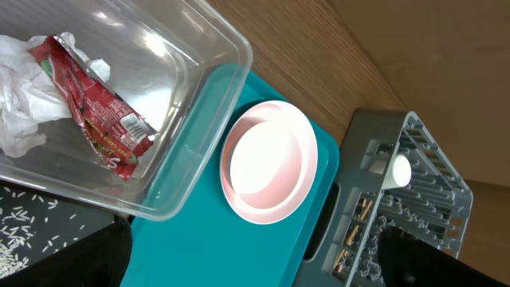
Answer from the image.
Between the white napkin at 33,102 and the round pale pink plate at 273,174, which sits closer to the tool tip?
The white napkin
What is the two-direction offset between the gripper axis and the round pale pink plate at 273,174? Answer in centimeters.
2.8 centimeters right, then 15.3 centimeters down
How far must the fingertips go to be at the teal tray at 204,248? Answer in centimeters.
29.5 centimeters
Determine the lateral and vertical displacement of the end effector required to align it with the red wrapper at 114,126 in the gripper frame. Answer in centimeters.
14.3 centimeters left, then 2.6 centimeters down
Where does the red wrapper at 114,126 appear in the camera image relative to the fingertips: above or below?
Above
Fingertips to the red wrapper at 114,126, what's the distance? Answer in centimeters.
22.5 centimeters
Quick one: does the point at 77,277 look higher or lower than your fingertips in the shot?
Lower
